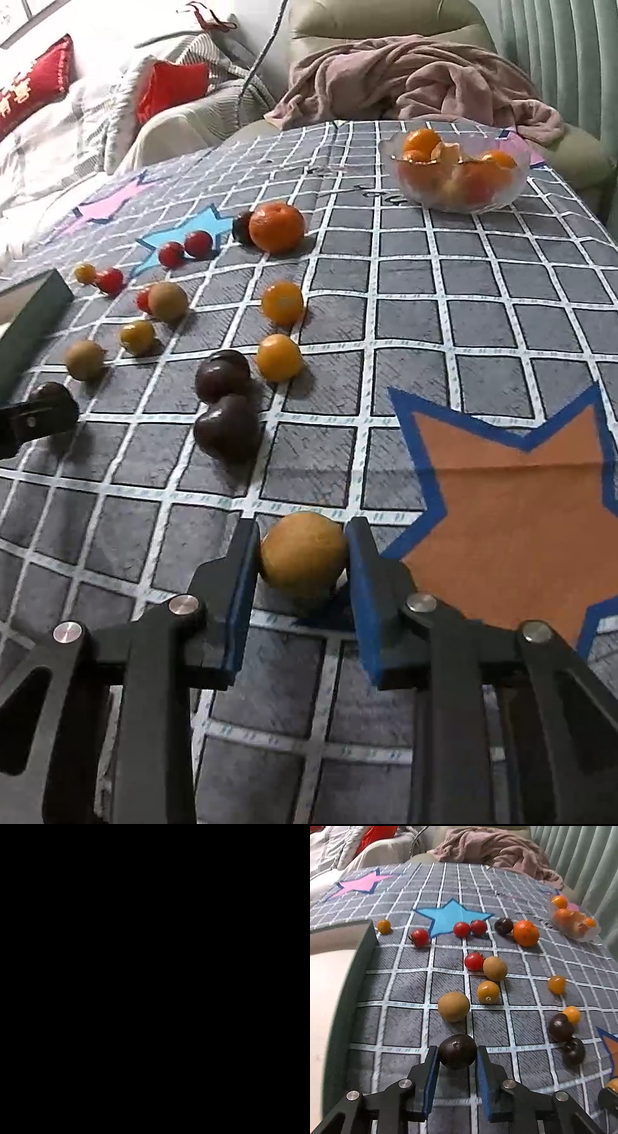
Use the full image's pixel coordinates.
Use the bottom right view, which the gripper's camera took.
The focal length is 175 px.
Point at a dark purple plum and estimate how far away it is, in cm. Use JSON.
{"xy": [458, 1055], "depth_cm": 10.8}
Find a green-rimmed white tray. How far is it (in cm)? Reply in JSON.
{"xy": [354, 994], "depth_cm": 14.8}
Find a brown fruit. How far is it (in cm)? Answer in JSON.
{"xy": [454, 1006], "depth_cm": 13.9}
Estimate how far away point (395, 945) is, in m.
0.197
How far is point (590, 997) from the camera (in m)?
0.194
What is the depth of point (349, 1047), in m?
0.128
